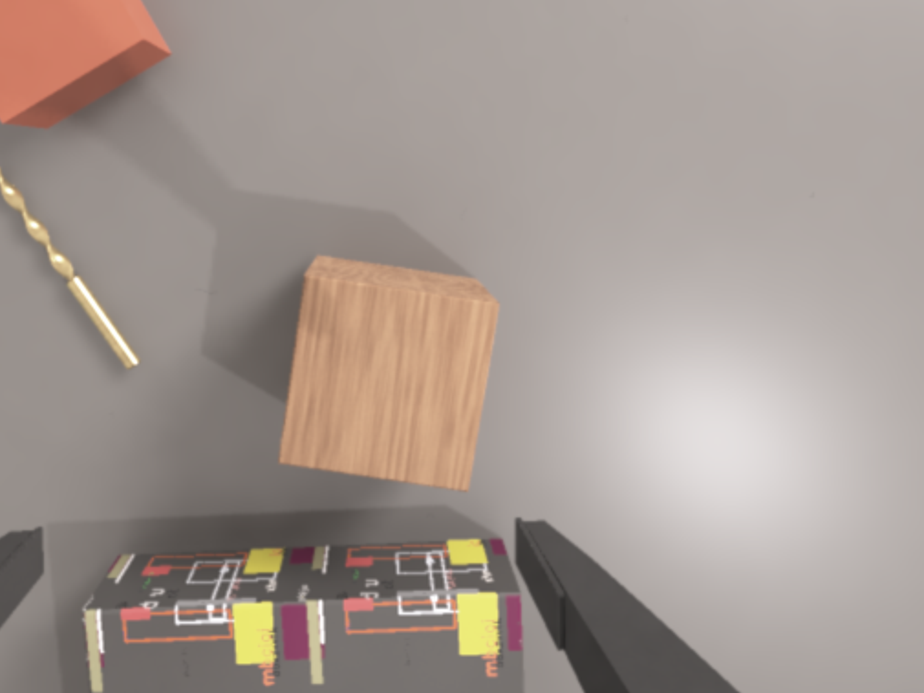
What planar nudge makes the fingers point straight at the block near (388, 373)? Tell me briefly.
Shift it 2.1 cm right and 1.5 cm up.
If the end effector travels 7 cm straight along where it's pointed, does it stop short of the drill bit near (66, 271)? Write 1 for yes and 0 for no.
1
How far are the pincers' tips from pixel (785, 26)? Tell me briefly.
About 19.2 cm straight-line.
